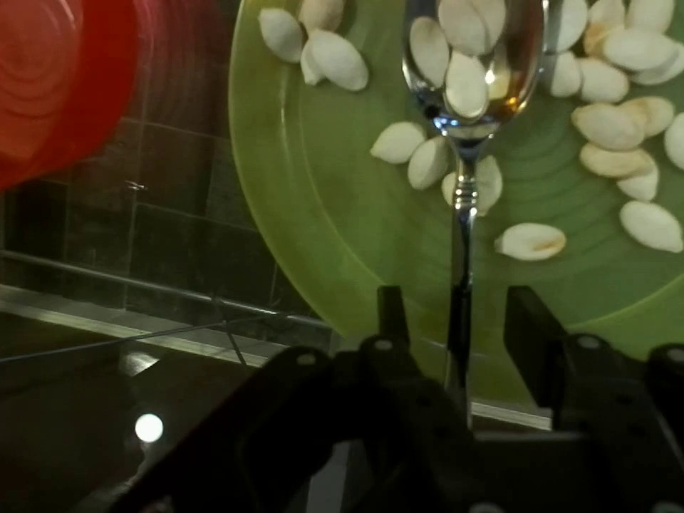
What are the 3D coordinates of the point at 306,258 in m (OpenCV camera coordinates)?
(-0.012, 0.001, 0.183)

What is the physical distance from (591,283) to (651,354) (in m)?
0.061

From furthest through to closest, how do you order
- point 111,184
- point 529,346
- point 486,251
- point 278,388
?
point 111,184, point 486,251, point 529,346, point 278,388

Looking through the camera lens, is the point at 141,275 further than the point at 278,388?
Yes

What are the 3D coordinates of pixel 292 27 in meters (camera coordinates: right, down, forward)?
(-0.016, -0.076, 0.175)

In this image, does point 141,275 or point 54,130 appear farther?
point 141,275

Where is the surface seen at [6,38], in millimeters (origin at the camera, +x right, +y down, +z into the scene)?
(-129, -84, 207)

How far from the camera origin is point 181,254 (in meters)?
1.053

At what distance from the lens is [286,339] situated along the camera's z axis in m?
1.027

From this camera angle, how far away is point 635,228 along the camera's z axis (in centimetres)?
16.7

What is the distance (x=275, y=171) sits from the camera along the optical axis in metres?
0.184

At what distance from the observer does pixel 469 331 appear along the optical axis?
0.167 metres

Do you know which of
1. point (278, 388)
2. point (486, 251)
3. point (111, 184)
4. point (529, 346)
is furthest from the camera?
point (111, 184)

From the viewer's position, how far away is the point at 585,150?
0.166m

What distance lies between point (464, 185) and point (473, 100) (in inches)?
1.02

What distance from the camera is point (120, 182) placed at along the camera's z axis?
3.479ft

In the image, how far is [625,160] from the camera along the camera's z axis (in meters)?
0.161

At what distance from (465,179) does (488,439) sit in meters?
0.091

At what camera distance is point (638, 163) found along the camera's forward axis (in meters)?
0.160

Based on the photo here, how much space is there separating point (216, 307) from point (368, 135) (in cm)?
91.1

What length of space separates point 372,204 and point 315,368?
85mm

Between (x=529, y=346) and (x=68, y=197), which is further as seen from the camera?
(x=68, y=197)

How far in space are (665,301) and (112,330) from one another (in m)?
1.029
